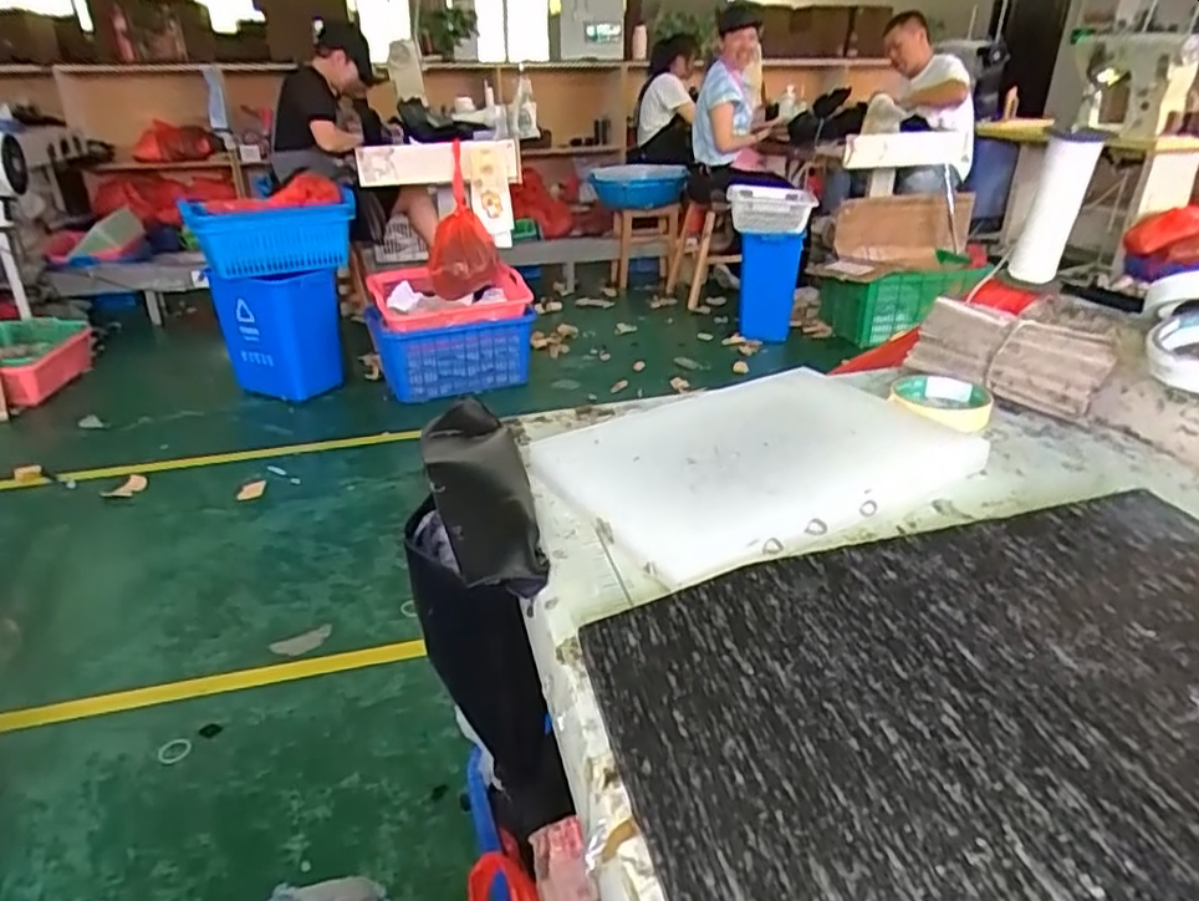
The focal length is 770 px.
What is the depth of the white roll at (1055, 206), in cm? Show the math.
Endpoints: (1081, 130), (1024, 283)
True size ~ 14.6 cm
Apparent size = sqrt((1081 - 1024)**2 + (283 - 130)**2) = 163 px
Distance from the camera = focal length * true size / apparent size = 770 * 14.6 / 163 = 69.0 cm
